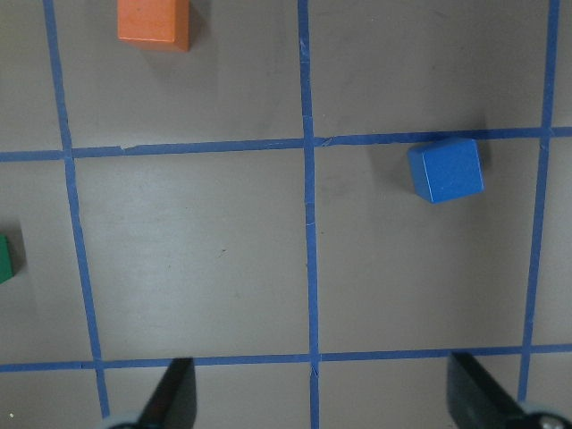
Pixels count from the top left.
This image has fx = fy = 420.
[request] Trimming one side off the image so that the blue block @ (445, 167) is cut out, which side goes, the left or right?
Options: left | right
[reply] right
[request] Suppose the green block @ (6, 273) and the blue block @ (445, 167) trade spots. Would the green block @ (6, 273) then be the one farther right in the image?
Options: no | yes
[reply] yes
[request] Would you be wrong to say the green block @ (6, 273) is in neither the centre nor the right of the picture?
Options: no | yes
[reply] no
